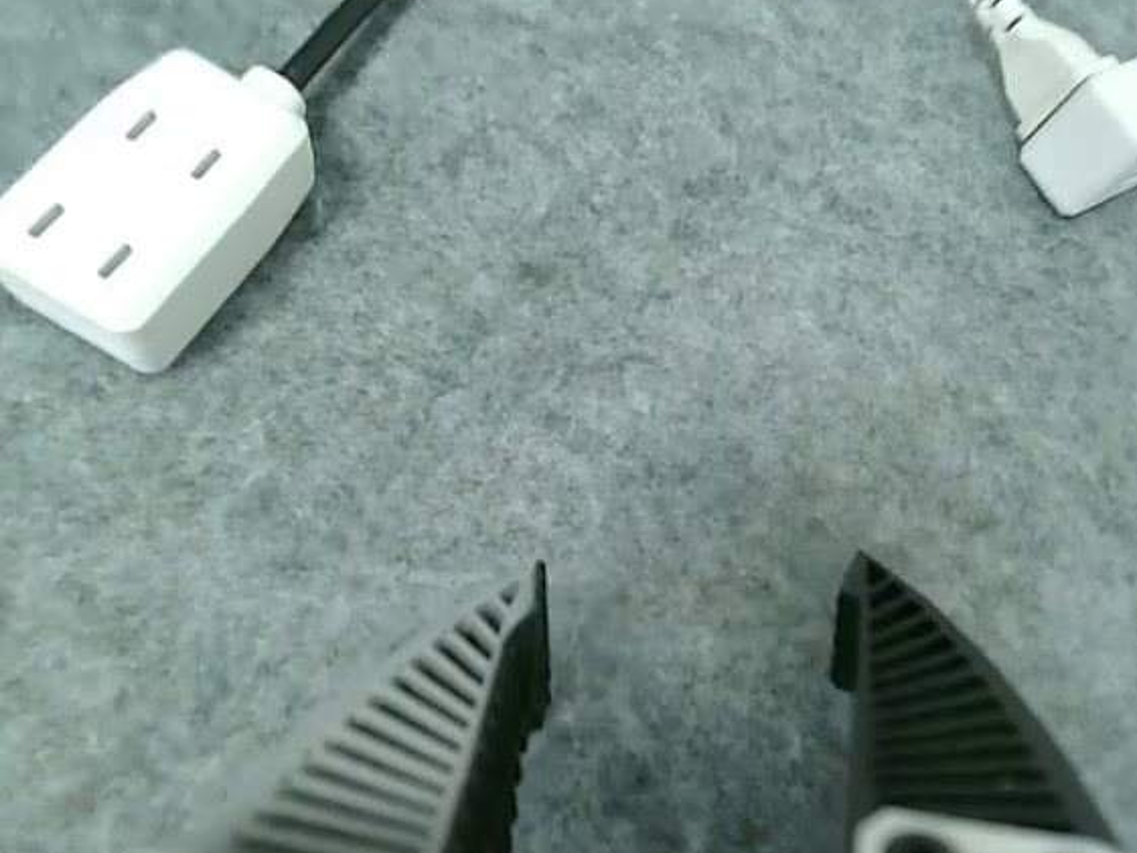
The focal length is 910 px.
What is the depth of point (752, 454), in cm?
16.2
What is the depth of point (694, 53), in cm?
18.3
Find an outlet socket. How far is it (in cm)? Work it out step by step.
Location: (148, 209)
Opposite edges: (51, 320), (266, 69)
Apparent size = sqrt((266 - 51)^2 + (320 - 69)^2) = 330 px
Physical size: about 5.1 cm
Distance from the camera = focal length * physical size / apparent size = 910 * 5.1 / 330 = 14.1 cm
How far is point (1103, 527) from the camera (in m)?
0.175
